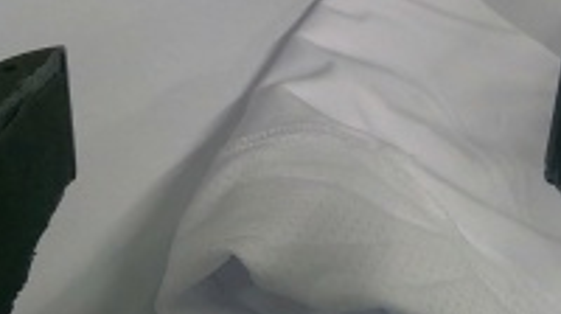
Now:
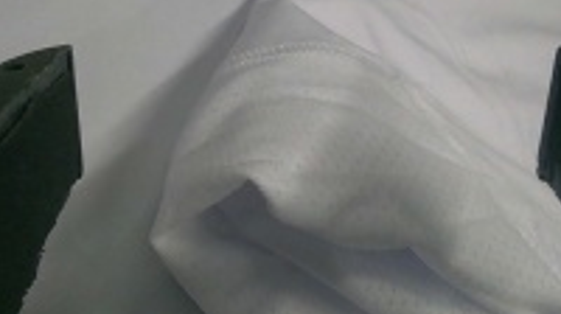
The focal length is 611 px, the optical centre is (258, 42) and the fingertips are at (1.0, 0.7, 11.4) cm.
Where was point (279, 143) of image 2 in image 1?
[262, 219]
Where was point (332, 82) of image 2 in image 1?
[314, 161]
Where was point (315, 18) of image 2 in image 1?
[306, 101]
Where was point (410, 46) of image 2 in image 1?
[401, 120]
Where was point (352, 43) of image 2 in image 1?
[339, 122]
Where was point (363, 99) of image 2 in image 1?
[342, 175]
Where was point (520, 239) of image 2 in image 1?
[491, 296]
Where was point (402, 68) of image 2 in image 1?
[391, 142]
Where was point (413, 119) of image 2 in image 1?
[390, 190]
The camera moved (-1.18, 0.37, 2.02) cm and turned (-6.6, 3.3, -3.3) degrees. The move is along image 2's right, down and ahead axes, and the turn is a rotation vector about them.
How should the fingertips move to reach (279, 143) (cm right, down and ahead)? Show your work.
Same point in image 1: (262, 219)
Lens distortion: small
With the camera's turn undone = (262, 219) rotated by (6.6, -3.3, 3.3) degrees = (219, 144)
Shift in x = 219 - 279 = -60 px
Pixels from centre = 219 - 258 = -39 px
Depth = (focal length * move right - pixels from centre * move ahead) / shift = (611 * (-1.18) - (-39) * 2.02) / (-60) = (-720.98 - (-78.78)) / (-60) = -642.2 / (-60) = 10.7 cm
Right of the camera = (x - centre x) * depth / focal length = (279 - 258) * 10.7 / 611 = 0.4 cm
Down from the camera = (y - centre y) * depth / focal length = (143 - 42) * 10.7 / 611 = 1.8 cm
Offset = (right, down, depth) - fingertips = (0.4, 1.8, 10.7) - (1.0, 0.7, 11.4) = (-0.6, 1.1, -0.7) cm
If I closed now, would that point be between the fingertips? yes
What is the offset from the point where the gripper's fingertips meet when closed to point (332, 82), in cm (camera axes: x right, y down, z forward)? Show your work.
Same point in image 1: (314, 161)
Lens distortion: small
With the camera's turn undone = (314, 161) rotated by (6.6, -3.3, 3.3) degrees = (273, 91)
Shift in x = 273 - 332 = -59 px
Pixels from centre = 273 - 258 = 15 px
Depth = (focal length * move right - pixels from centre * move ahead) / shift = (611 * (-1.18) - 15 * 2.02) / (-59) = (-720.98 - 30.3) / (-59) = -751.28 / (-59) = 12.7 cm
Right of the camera = (x - centre x) * depth / focal length = (332 - 258) * 12.7 / 611 = 1.5 cm
Down from the camera = (y - centre y) * depth / focal length = (82 - 42) * 12.7 / 611 = 0.8 cm
Offset = (right, down, depth) - fingertips = (1.5, 0.8, 12.7) - (1.0, 0.7, 11.4) = (0.5, 0.1, 1.3) cm
If I closed now, would that point be between the fingertips? maybe
